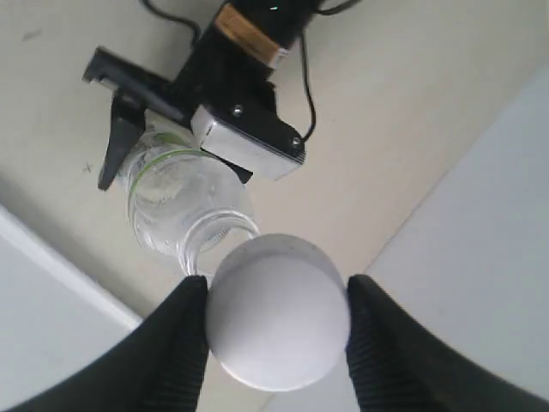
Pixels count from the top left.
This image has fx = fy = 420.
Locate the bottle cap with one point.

[276, 312]

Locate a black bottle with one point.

Black bottle not visible.

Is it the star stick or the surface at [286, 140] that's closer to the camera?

No star stick visible.

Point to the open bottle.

[185, 201]

